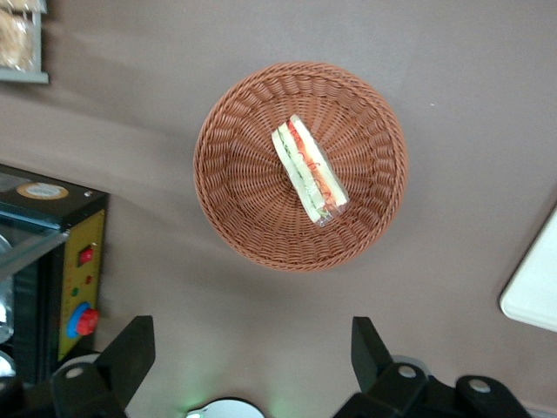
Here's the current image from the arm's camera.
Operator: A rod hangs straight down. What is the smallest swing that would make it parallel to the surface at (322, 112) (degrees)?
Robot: 84
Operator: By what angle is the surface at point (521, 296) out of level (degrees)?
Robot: 0
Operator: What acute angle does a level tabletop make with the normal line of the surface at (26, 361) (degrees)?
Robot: 88
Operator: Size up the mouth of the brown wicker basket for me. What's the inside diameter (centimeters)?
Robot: 27.5
